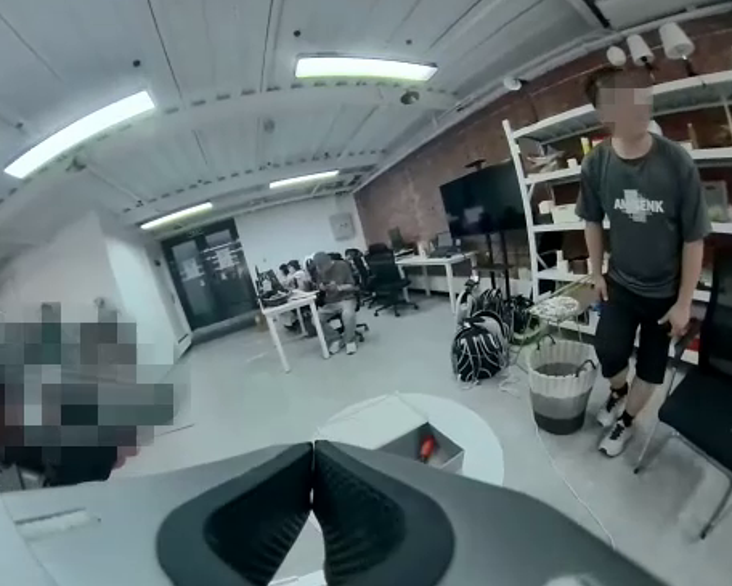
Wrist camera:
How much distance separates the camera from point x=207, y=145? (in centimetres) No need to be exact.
224 centimetres.
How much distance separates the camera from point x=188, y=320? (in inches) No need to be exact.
168 inches.
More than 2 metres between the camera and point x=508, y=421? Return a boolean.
False
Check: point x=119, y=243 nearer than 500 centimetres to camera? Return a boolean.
True
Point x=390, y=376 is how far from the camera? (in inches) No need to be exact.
78 inches.
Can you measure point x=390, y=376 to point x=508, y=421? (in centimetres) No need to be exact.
98 centimetres.
